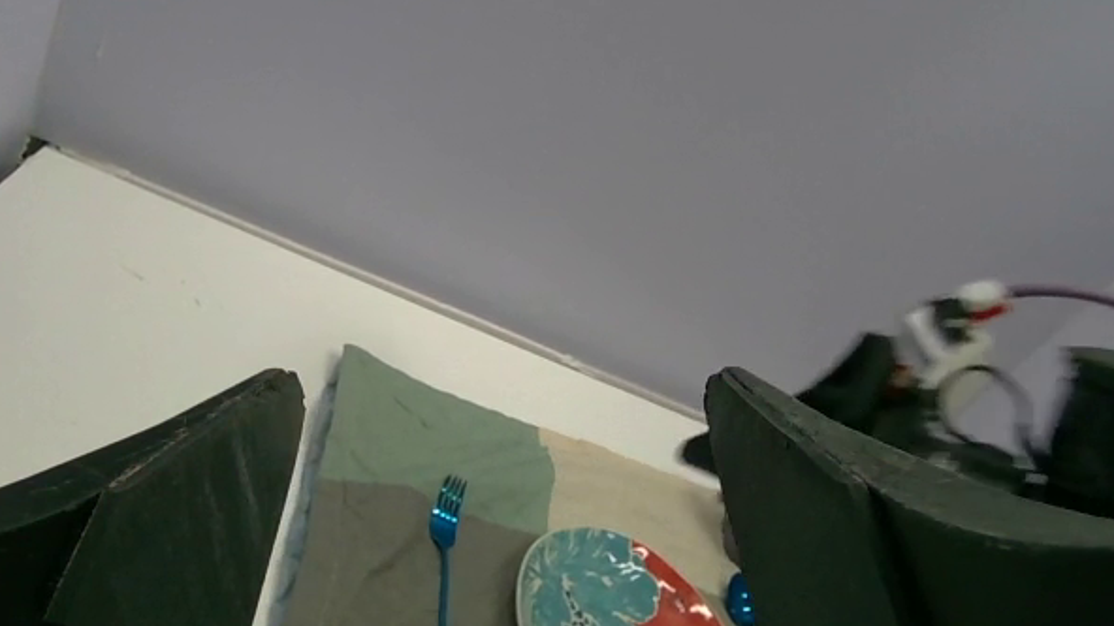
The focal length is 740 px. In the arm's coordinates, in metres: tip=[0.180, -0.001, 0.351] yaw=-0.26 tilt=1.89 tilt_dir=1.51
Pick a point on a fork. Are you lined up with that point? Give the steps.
Fork: at (443, 521)
Going straight down, the gripper lands: below the picture
Offset right in the picture: about 0.111 m
Offset up in the picture: about 0.281 m
Picture right, in the arm's axes = (cos(yaw), sin(yaw)) = (cos(-0.26), sin(-0.26)) = (0.966, -0.257)
Picture up, in the arm's axes = (-sin(yaw), cos(yaw)) = (0.257, 0.966)
Move = offset right * picture right + offset up * picture up = 0.111 * (0.966, -0.257) + 0.281 * (0.257, 0.966) = (0.179, 0.243) m
Target = tip + move = (0.180, -0.001) + (0.179, 0.243) = (0.359, 0.242) m
Length of the move = sqrt(0.179^2 + 0.243^2) = 0.302 m
Lined up (within 0.02 m)? 0.302 >= 0.02, so no
